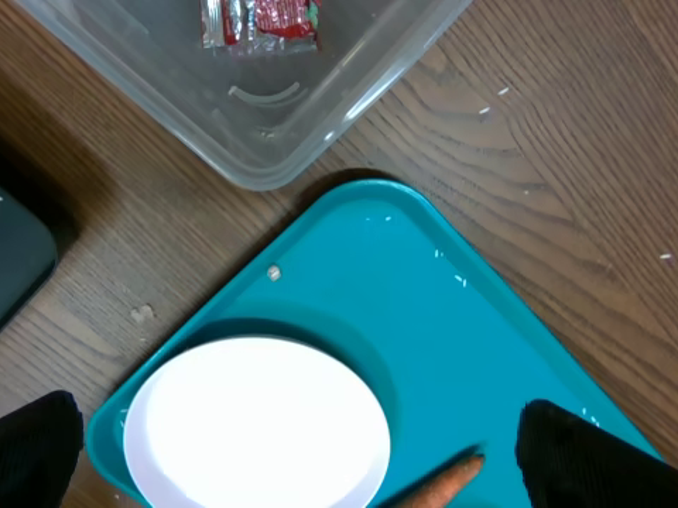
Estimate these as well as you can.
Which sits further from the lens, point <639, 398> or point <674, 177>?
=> point <639, 398>
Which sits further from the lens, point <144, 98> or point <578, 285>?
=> point <578, 285>
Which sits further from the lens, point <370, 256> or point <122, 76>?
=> point <370, 256>
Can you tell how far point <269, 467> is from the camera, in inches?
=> approximately 13.5 inches
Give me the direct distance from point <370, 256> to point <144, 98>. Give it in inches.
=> approximately 6.5 inches
